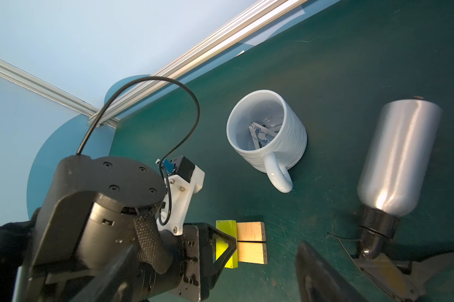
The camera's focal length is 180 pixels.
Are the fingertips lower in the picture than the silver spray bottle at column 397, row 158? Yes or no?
Yes.
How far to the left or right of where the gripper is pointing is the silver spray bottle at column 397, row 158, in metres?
0.189 right
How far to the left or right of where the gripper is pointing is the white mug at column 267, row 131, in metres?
0.100 right
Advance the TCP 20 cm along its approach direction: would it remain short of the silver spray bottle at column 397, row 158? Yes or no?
No.
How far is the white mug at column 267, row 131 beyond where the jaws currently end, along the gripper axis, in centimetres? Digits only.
23.2
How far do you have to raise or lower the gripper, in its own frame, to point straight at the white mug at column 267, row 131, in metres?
0.030 down
